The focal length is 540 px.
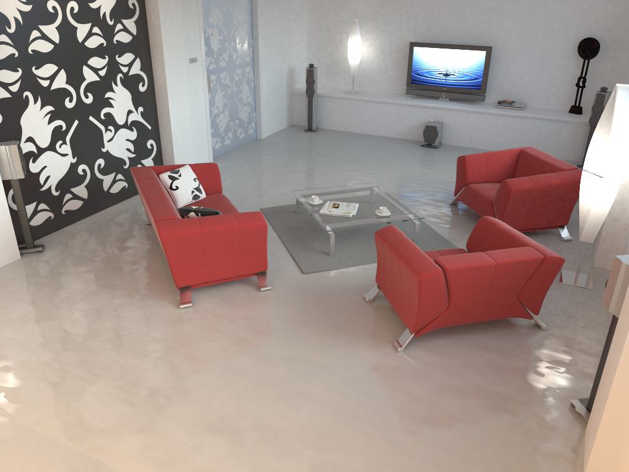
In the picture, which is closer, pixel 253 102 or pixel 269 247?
pixel 269 247

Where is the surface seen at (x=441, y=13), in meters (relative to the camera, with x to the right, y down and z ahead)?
(2.12, -3.71, 9.07)

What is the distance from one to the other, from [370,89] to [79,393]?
794cm

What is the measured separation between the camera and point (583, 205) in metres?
4.80

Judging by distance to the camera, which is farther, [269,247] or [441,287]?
[269,247]

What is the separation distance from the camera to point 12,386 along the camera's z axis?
3700 millimetres

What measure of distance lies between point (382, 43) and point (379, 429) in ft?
25.8

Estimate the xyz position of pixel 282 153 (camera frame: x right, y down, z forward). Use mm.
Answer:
(-506, -1320, 8706)

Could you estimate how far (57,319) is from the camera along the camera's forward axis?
14.5 feet

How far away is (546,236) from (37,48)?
5.60m

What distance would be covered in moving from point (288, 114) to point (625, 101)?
667 centimetres

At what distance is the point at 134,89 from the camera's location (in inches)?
259

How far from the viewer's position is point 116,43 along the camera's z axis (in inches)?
244

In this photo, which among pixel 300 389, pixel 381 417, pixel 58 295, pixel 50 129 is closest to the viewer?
pixel 381 417

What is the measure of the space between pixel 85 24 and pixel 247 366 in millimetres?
4155

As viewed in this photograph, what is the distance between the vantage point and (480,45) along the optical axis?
355 inches

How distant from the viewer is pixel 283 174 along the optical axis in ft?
25.4

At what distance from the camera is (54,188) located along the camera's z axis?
5816 mm

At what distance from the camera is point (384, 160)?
27.6 ft

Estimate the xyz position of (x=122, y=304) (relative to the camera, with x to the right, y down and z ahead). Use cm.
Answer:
(-163, 58, 464)

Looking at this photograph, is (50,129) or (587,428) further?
(50,129)

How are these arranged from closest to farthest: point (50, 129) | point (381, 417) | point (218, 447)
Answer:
point (218, 447), point (381, 417), point (50, 129)

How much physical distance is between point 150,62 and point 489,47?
5.32 metres
